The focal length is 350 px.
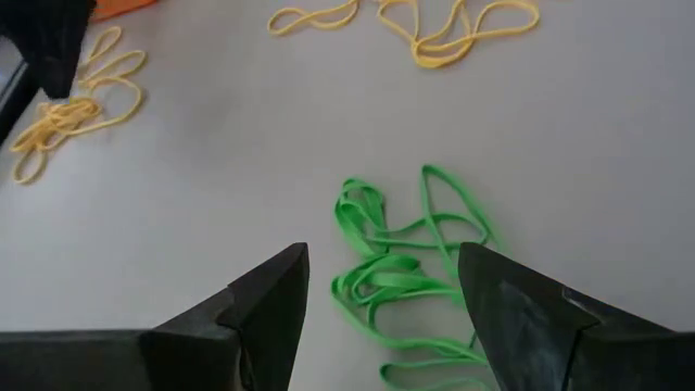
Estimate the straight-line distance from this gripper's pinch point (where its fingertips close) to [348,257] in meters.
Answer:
0.080

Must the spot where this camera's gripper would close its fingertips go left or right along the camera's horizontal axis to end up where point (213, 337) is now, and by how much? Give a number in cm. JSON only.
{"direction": "left", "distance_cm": 3.1}

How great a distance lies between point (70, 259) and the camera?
9.49 inches

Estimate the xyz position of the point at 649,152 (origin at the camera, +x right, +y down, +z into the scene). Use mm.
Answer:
(147, -23, 171)

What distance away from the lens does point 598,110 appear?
0.187m

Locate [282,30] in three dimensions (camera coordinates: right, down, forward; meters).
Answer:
(-0.056, -0.139, 0.290)

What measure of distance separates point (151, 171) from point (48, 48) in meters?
0.094

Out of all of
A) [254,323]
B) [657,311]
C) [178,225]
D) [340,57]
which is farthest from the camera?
[340,57]

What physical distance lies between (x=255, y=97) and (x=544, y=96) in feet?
0.637

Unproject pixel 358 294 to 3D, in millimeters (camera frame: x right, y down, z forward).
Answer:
(4, 47, 172)

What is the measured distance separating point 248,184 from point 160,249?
0.070 meters

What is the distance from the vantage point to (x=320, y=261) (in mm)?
191

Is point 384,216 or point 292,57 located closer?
point 384,216

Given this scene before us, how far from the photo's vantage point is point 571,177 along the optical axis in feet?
0.575

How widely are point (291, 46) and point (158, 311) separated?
0.212m

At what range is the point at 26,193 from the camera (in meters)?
0.285

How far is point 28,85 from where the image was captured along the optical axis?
34.8 cm

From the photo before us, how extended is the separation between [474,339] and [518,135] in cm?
11.1

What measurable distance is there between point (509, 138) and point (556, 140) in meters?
0.023

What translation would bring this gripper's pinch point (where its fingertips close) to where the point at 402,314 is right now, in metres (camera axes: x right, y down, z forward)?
(0.014, 0.036, 0.058)

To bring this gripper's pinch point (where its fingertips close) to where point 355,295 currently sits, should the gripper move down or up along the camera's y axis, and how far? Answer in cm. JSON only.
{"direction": "down", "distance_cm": 2.8}

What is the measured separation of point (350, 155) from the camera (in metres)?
0.217

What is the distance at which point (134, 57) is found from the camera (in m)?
0.335

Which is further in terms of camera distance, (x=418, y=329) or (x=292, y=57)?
(x=292, y=57)

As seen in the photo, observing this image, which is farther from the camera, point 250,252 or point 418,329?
point 250,252

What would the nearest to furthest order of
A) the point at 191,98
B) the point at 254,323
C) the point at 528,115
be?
the point at 254,323
the point at 528,115
the point at 191,98

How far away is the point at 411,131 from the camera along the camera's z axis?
21.3 cm
